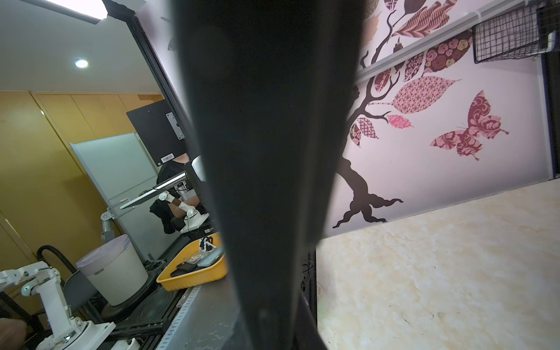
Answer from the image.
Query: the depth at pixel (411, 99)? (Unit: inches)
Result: 23.1 inches
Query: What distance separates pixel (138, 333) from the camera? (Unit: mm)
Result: 655 millimeters
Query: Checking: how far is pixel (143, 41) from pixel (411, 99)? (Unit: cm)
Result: 88.6 centimeters
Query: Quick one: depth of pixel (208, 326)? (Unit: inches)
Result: 22.8 inches
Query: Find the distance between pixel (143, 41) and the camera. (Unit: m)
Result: 0.667 meters
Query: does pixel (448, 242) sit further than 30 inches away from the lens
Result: no
